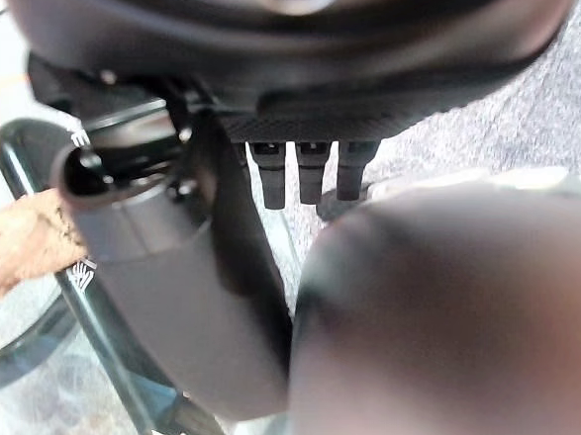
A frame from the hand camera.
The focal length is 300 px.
Does the spot at pixel (519, 393) fall at a range of less than 0.14m from the camera? (Y/N) Y
How distant is the spot at pixel (318, 128) from the spot at pixel (519, 393) (meters)? Reply in plain English. A string stretched from the spot at pixel (519, 393) to the spot at pixel (318, 128) would measure 0.075m.
I'm trying to figure out if the spot at pixel (266, 24) or the spot at pixel (464, 345) is closer to the camera. Which? Reply in plain English. Comparing how far the spot at pixel (266, 24) and the spot at pixel (464, 345) are from the camera, the nearer is the spot at pixel (266, 24).
How far is the spot at pixel (352, 104) from where the picture was taken (meters)? Reply in plain English. Measured from the camera, the spot at pixel (352, 104) is 0.064m away.
the depth at the spot at pixel (393, 363) (meters)? Reply in plain English. The z-distance from the camera to the spot at pixel (393, 363) is 0.078m.
I want to know how far the spot at pixel (223, 397) is from the camera. Answer in meters. Reply in plain English. Seen from the camera, the spot at pixel (223, 397) lies at a depth of 0.087m.
dist the spot at pixel (223, 397) to the spot at pixel (393, 363) (meters)? Reply in plain English. Measured in 3D, the distance from the spot at pixel (223, 397) to the spot at pixel (393, 363) is 0.050m.
